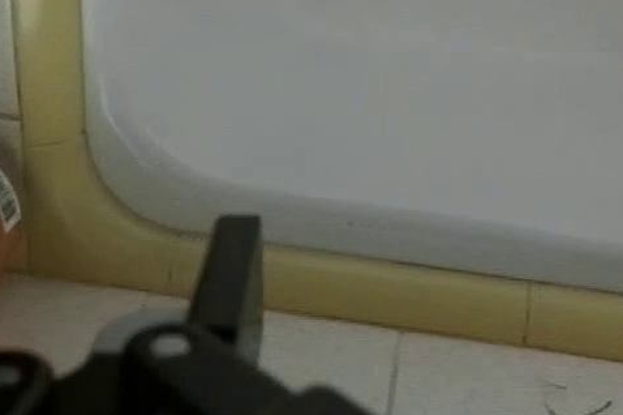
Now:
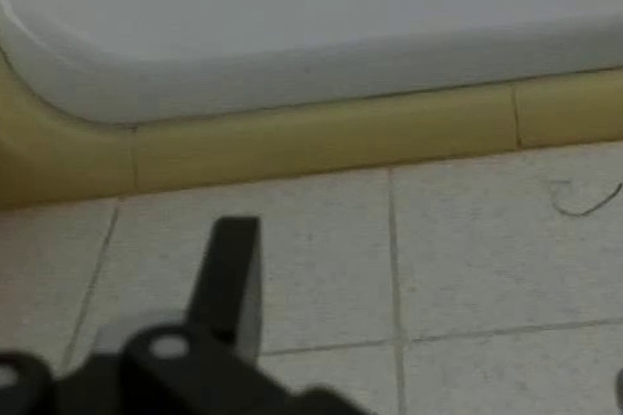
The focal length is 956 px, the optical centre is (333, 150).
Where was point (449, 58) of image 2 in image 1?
[478, 246]
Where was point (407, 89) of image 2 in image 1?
[434, 264]
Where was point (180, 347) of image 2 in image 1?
on the gripper
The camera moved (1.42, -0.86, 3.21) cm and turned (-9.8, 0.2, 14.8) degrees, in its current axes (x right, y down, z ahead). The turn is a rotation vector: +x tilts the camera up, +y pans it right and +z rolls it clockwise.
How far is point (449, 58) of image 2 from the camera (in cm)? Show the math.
Match in image 1: (478, 246)
Lens distortion: small
Without the rotation = (478, 246) rotated by (9.8, -0.2, -14.8) degrees = (473, 44)
Shift in x = 473 - 449 = 24 px
Pixels from centre = 473 - 333 = 140 px
Depth = (focal length * move right - pixels from centre * move ahead) / shift = (956 * 1.42 - 140 * 3.21) / 24 = (1357.52 - 449.4) / 24 = 908.12 / 24 = 37.8 cm
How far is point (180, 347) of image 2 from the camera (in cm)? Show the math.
Match in image 1: it moves with the camera, so can't triangulate
Depth by eye: about 11.5 cm
